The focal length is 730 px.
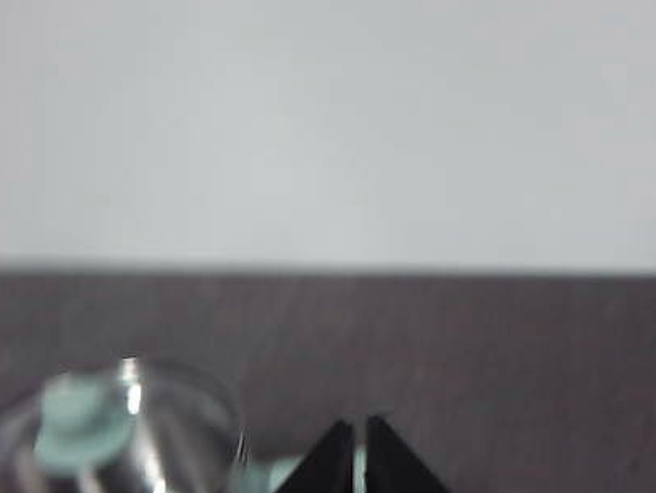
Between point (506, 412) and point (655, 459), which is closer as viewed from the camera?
point (655, 459)

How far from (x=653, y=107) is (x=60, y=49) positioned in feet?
2.014

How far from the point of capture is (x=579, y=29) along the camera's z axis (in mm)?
666

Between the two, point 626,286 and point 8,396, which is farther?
point 626,286

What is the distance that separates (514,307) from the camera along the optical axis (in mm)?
732

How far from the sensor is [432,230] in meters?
0.802

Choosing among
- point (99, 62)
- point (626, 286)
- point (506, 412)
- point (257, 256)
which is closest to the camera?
point (506, 412)

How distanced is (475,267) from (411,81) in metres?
0.220

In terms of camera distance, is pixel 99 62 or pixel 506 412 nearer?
pixel 506 412

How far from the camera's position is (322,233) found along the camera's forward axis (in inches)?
33.07

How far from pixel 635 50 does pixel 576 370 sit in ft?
0.970

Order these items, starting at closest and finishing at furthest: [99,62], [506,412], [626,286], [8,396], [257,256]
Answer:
[506,412], [8,396], [626,286], [99,62], [257,256]

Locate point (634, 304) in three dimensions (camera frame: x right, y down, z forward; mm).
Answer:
(304, 58, 714)

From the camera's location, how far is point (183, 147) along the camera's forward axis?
2.730 ft

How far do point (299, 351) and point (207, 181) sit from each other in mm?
251

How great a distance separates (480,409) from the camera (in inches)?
23.64

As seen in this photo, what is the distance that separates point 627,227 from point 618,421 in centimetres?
24.7

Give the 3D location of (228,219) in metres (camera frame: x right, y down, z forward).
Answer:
(-0.117, -0.032, 0.863)

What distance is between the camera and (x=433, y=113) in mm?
740

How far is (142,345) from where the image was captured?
74.7 cm

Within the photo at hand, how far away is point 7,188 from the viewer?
0.917 meters

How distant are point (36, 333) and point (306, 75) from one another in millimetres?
398

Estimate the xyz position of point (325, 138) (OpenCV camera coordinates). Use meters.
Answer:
(-0.002, -0.116, 0.784)
